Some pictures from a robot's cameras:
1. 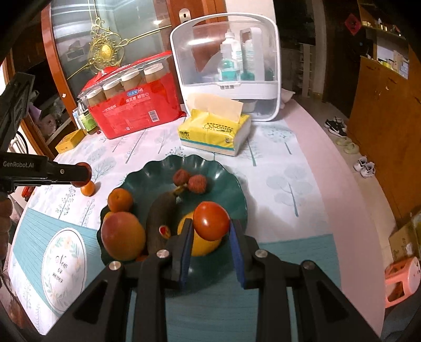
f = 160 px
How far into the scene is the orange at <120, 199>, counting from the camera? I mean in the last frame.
The orange at <120, 199> sits about 0.229 m away.
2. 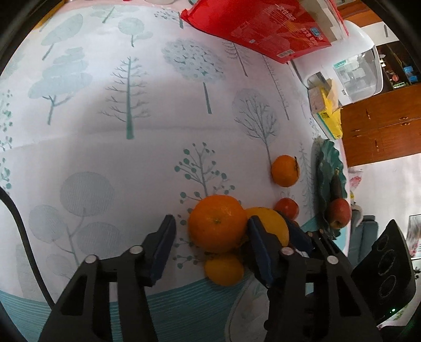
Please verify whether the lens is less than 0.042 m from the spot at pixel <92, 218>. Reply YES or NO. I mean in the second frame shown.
NO.
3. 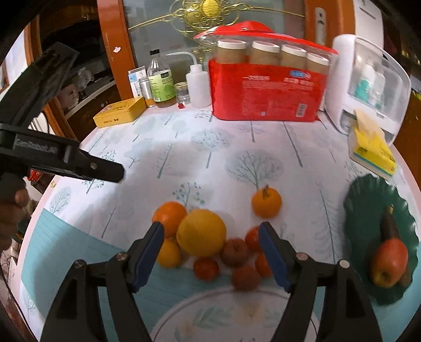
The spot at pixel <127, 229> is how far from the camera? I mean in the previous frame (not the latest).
0.106 m from the camera.
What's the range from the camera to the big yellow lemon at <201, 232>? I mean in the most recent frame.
Depth: 0.151 m.
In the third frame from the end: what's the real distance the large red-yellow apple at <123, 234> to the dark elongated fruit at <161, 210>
About 0.063 m.
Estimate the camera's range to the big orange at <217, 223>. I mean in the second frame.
0.107 m.
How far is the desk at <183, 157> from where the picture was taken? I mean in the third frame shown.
0.291 m, roughly.
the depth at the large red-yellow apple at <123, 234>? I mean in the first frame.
The camera is 0.164 m from the large red-yellow apple at <123, 234>.
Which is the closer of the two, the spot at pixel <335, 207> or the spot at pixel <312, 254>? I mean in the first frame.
The spot at pixel <312, 254> is nearer.
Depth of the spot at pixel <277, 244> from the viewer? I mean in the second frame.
Depth: 0.083 m.
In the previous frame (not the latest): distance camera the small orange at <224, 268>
0.118 m, roughly.
